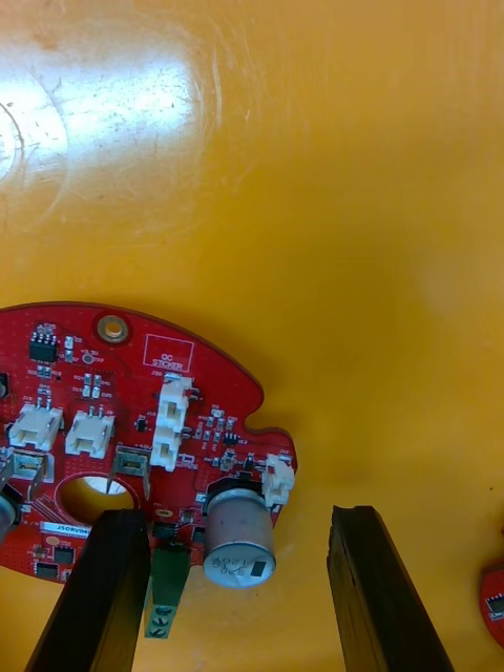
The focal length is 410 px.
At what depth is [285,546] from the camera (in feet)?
0.395

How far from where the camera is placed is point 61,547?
11.1 centimetres

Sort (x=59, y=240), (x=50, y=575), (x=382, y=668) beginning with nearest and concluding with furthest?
1. (x=382, y=668)
2. (x=59, y=240)
3. (x=50, y=575)

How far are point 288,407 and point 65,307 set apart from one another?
58 millimetres

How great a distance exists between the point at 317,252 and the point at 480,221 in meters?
0.038

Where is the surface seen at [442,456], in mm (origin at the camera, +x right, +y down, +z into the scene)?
(56, 36, 114)

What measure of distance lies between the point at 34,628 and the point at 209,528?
0.080 m

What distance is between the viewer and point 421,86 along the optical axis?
0.276 ft

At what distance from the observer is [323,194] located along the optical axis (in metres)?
0.090

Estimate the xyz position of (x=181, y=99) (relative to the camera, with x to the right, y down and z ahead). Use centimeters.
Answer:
(-1.2, -4.6, 8.3)

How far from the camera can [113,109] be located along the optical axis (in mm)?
83

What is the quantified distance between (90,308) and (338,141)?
62mm

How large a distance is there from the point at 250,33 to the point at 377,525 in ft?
0.354

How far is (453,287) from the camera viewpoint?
0.098 metres

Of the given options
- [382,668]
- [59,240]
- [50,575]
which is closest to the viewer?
[382,668]

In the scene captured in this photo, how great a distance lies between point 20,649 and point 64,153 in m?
0.147

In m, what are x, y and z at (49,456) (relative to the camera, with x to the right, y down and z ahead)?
(-0.045, 0.031, 0.097)

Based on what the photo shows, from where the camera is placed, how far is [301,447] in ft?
0.361

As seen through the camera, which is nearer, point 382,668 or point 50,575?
point 382,668

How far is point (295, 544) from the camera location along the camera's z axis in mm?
120

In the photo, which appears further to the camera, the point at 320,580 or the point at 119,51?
the point at 320,580

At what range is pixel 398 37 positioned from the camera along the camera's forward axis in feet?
0.267

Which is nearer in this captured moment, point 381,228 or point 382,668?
point 382,668
